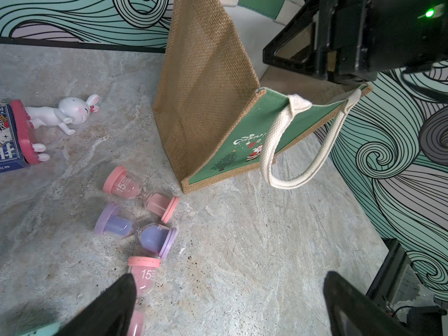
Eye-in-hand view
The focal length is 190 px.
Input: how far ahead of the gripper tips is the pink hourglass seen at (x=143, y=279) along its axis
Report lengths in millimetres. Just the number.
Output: 91
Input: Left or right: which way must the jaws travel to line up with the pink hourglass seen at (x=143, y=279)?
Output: left
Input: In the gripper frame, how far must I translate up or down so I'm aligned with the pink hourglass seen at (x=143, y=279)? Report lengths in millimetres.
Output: down: 132
